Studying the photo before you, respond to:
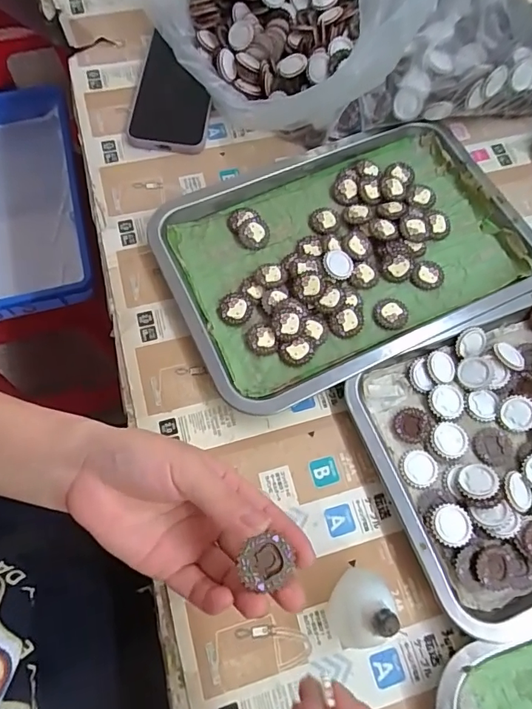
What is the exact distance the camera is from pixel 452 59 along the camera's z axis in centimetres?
43.1

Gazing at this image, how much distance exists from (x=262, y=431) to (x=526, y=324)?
0.25m

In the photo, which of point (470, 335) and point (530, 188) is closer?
point (470, 335)

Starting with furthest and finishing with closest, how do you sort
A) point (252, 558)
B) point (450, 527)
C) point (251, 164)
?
point (251, 164) → point (450, 527) → point (252, 558)

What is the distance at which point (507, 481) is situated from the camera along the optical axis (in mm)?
334

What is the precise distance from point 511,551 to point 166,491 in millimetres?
250

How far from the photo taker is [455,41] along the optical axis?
424mm

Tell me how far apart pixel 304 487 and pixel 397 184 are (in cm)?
29.4

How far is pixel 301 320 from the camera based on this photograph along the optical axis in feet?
1.25

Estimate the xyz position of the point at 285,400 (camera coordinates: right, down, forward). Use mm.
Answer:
(15, 35, 354)

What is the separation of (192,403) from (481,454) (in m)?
0.23

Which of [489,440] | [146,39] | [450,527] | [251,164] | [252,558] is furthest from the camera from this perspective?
[146,39]

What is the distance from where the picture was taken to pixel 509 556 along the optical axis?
0.33 m

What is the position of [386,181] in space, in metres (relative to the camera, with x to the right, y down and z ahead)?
(0.114, -0.164, 0.439)

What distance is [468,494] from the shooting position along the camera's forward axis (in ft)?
1.10

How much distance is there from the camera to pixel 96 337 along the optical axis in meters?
0.73

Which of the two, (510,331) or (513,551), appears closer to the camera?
(513,551)

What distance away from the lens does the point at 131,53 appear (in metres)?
0.51

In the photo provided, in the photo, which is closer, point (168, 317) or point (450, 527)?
point (450, 527)

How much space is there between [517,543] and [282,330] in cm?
22.9

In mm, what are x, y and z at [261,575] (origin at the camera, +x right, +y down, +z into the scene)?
(-2, 107, 228)

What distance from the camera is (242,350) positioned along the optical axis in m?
0.39

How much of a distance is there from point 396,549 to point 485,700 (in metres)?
0.10
